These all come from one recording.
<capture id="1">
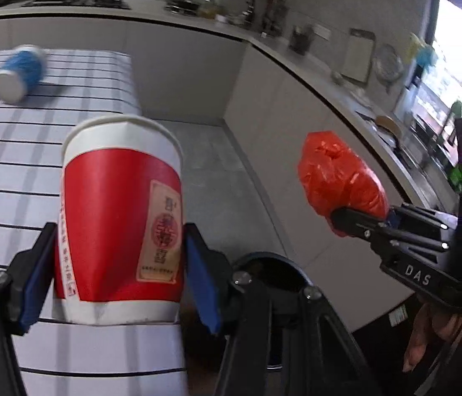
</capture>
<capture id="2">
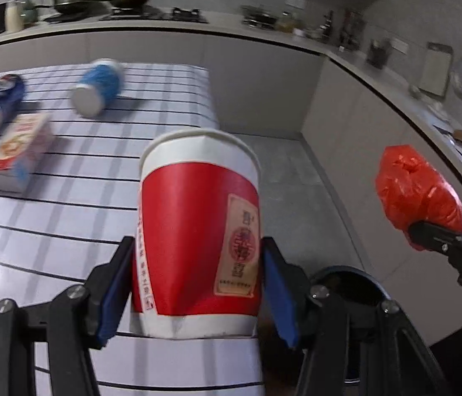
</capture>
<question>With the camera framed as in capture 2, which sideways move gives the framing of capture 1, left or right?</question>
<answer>right</answer>
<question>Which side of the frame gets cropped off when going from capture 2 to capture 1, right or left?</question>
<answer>left</answer>
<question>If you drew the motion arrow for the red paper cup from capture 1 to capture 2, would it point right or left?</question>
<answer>right</answer>
